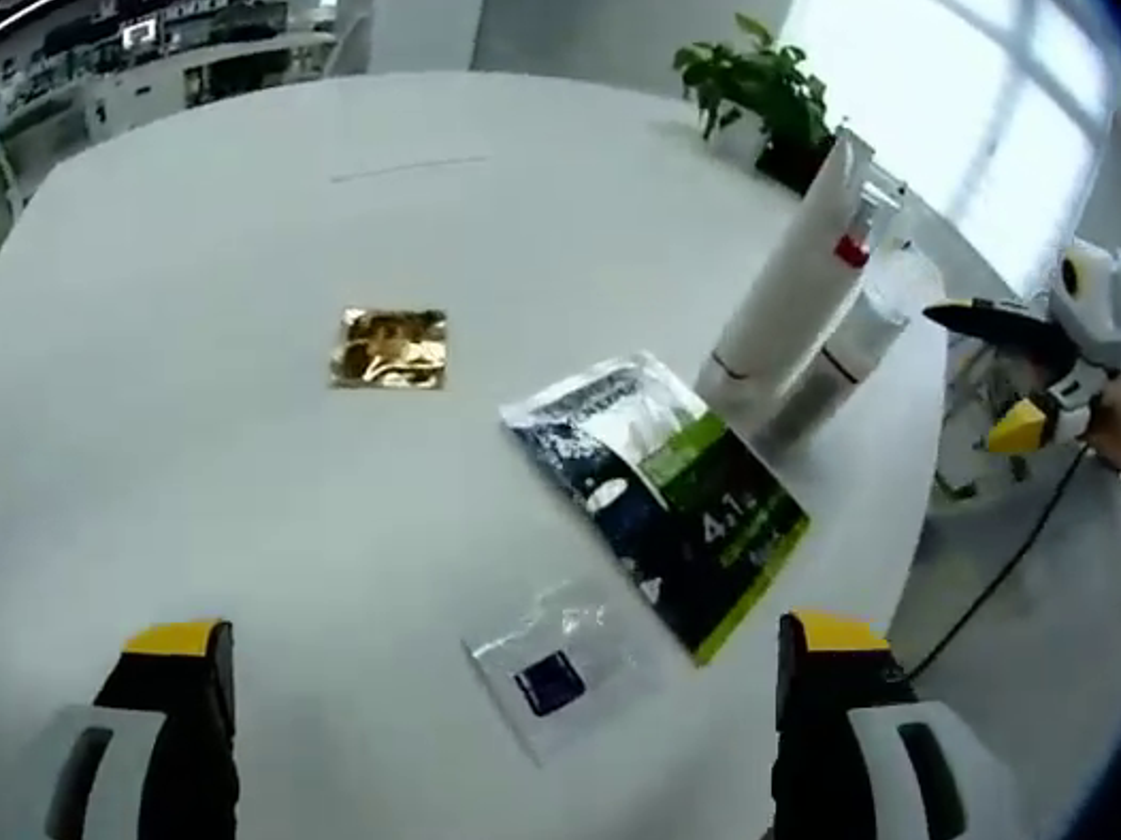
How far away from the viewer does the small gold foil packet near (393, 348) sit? About 25 centimeters.
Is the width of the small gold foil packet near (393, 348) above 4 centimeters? yes
